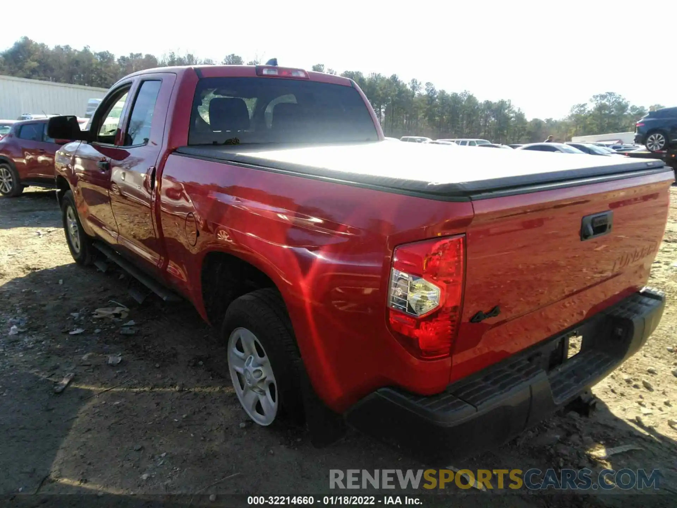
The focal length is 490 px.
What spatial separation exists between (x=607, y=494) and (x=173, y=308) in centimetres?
359

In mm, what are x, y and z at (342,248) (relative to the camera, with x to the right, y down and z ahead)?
(15, -20, 1838)

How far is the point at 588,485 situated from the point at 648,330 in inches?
33.3

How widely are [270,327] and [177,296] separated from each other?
4.61ft

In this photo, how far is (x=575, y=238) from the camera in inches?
79.7

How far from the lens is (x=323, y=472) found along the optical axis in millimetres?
2449

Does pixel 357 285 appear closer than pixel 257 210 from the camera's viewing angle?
Yes

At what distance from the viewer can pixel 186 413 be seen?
2924mm

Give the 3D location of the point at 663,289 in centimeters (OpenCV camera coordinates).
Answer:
(317, 34, 481)

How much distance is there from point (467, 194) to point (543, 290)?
64 cm

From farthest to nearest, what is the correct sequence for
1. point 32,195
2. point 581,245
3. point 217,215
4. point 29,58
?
point 29,58 > point 32,195 > point 217,215 > point 581,245

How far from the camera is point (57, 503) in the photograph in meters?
2.24

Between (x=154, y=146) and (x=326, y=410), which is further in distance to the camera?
(x=154, y=146)

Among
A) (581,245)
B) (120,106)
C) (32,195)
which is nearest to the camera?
(581,245)

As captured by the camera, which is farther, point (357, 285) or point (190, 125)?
point (190, 125)

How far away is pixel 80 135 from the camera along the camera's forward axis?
452 centimetres

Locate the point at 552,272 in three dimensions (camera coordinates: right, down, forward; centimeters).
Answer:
(86, 8, 199)

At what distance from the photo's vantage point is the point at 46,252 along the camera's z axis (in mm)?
6371

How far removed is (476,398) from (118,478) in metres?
1.77

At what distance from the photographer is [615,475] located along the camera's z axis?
239cm

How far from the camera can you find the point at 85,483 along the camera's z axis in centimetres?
237

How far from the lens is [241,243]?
2.40 meters

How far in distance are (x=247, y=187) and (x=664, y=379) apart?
295cm
